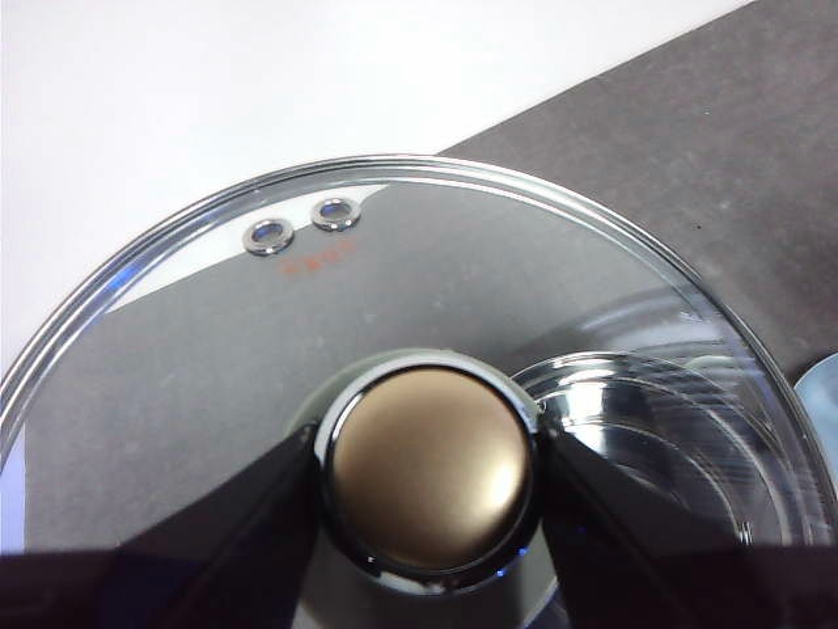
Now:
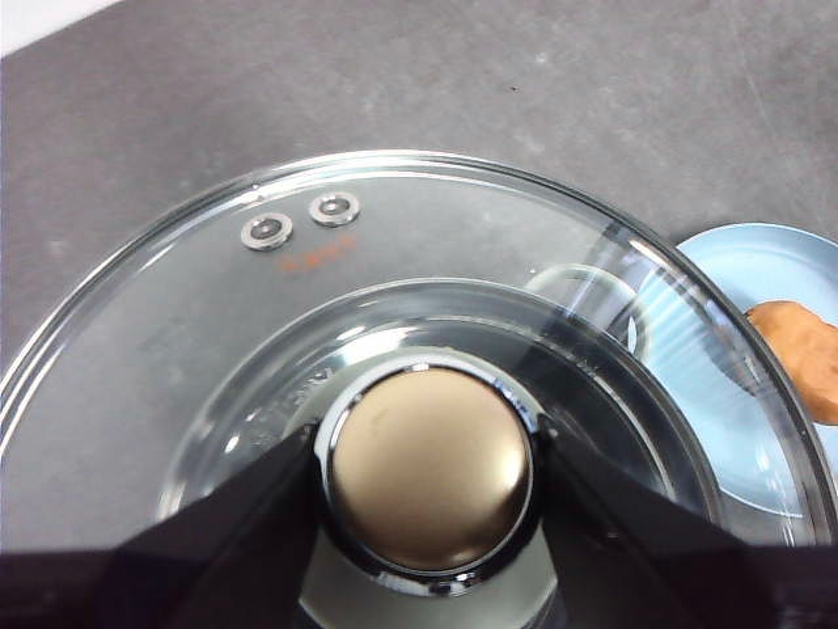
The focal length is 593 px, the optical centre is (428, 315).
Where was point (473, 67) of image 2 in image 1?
[666, 210]
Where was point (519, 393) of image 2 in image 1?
moved
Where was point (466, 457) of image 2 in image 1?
moved
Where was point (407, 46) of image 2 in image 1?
[615, 194]
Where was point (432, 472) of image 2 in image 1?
moved
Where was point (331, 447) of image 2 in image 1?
moved
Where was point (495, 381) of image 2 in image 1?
moved
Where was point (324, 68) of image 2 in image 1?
hidden
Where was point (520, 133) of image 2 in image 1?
[701, 260]
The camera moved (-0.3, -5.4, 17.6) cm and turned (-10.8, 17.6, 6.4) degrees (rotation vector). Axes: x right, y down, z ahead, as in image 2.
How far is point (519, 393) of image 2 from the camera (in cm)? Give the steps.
In image 1: it moved, so can't triangulate
Depth by eye ≈ 11.5 cm
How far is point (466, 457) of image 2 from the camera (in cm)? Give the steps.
In image 1: it moved, so can't triangulate
Depth by eye ≈ 10.4 cm
